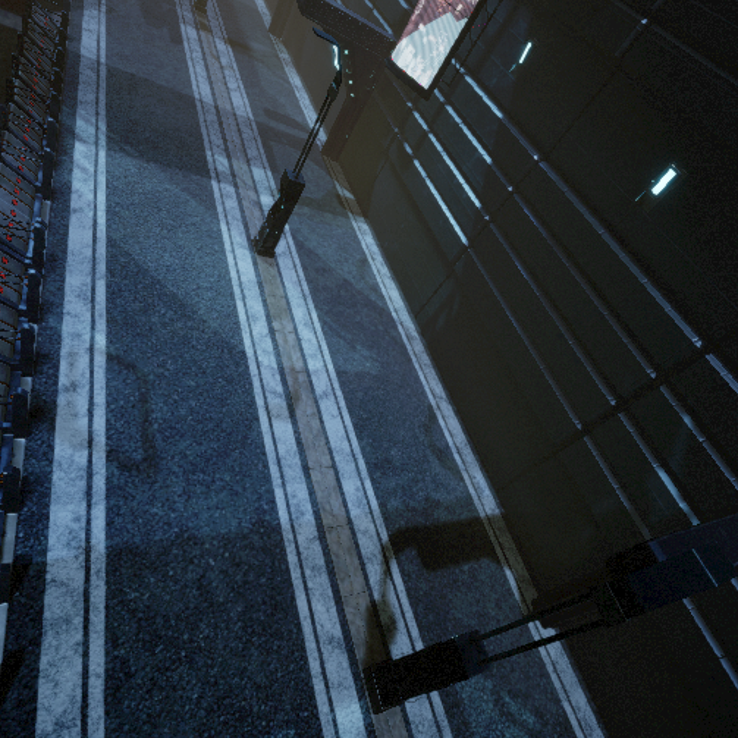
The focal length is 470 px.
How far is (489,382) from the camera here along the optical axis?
12438 millimetres

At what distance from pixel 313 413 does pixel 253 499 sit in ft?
8.33

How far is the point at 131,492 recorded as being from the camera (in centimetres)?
783

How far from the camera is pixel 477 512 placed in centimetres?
1135

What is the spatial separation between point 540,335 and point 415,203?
680cm

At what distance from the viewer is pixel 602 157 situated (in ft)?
33.2

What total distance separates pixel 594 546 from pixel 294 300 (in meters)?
9.30

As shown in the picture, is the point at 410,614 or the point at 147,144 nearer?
the point at 410,614

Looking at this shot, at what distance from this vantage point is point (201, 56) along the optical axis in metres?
19.5

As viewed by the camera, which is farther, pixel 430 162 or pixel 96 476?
pixel 430 162

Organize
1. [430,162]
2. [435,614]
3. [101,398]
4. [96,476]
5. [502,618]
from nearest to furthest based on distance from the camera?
[96,476], [101,398], [435,614], [502,618], [430,162]

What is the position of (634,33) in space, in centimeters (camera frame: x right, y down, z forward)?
(554, -701, 949)

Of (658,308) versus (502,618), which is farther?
(502,618)

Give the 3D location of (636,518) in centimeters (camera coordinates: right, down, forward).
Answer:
(516, 288, 901)

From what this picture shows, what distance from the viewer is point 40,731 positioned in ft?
18.8

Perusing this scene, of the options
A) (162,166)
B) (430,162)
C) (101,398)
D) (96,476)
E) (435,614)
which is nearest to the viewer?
(96,476)

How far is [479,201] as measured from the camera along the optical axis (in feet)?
42.5

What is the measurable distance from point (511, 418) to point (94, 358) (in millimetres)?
9302

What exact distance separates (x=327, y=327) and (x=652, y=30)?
9604mm

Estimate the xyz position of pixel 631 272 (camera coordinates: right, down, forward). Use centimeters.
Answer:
(528, -195, 927)

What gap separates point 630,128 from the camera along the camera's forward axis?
965 cm

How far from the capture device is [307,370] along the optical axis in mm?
11481

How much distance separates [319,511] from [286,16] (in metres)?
27.2
